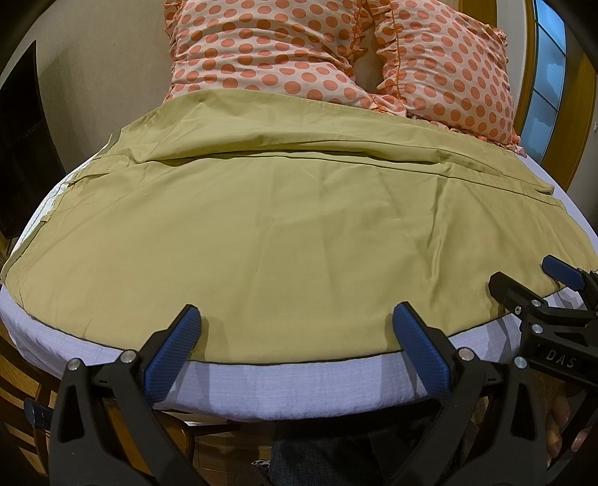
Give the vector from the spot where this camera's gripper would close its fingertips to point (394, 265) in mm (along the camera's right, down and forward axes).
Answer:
(59, -22, 2)

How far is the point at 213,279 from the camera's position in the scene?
0.13m

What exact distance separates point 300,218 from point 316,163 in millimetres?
83

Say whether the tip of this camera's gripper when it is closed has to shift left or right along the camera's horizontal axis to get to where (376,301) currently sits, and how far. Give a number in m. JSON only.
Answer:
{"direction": "right", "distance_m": 0.043}

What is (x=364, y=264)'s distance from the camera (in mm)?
134

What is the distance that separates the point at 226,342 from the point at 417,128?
1.241ft

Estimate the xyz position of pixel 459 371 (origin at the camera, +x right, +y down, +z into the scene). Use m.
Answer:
(0.056, 0.043, 0.056)

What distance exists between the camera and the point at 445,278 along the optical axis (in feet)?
0.41

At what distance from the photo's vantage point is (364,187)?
0.621 feet

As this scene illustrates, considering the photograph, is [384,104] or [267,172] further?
[384,104]

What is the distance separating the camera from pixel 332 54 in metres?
0.37

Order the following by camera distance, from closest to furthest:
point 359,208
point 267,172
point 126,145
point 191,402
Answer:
point 191,402 < point 359,208 < point 267,172 < point 126,145

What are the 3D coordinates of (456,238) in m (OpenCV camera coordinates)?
(0.124, -0.006, 0.150)

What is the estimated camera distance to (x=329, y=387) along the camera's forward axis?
0.295 ft

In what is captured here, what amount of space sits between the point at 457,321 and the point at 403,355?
0.04 m

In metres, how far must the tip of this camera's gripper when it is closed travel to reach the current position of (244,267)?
0.04

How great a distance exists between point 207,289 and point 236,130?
201mm

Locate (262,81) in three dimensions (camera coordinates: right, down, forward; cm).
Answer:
(-6.2, -28.8, 32.5)

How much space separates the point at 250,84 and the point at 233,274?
0.36 m

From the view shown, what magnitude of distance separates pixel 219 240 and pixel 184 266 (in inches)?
1.15

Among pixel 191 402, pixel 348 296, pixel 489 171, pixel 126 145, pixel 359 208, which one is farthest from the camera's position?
pixel 126 145

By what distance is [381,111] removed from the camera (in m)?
0.37

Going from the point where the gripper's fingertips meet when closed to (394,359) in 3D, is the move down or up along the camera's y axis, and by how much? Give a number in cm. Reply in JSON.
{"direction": "down", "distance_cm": 2.2}

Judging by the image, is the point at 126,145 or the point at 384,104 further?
the point at 384,104

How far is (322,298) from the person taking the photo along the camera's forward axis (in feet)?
0.39

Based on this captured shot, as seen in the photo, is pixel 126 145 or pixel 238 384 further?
pixel 126 145

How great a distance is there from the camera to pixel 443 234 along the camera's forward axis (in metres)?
0.15
